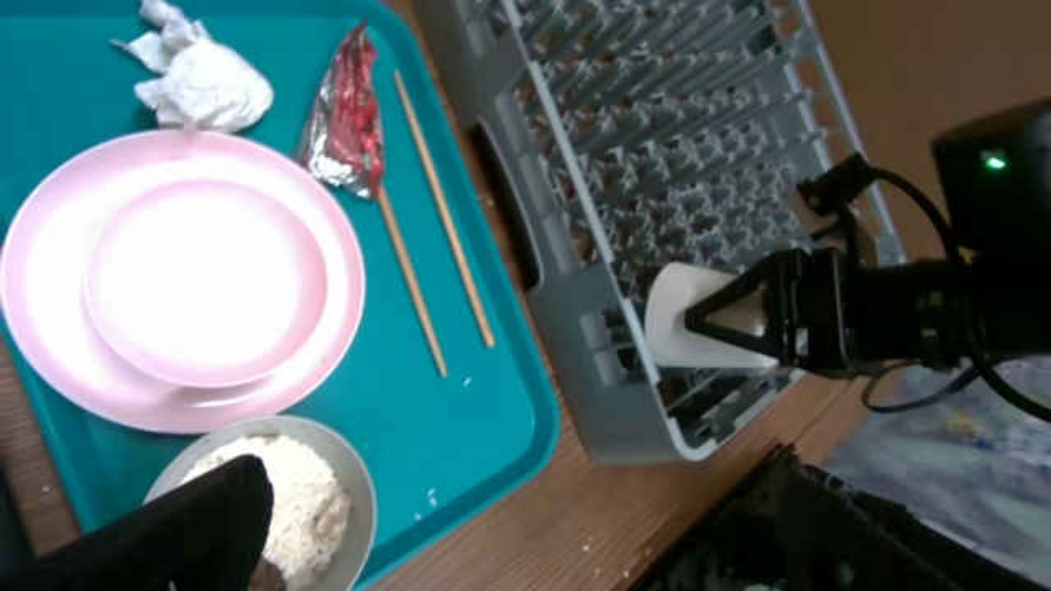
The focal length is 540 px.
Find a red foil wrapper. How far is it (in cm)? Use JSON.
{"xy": [340, 145], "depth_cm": 37.0}
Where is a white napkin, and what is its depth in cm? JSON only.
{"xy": [209, 92], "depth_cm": 33.3}
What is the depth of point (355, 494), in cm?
33.0
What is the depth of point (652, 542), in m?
0.489
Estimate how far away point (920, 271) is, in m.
0.296
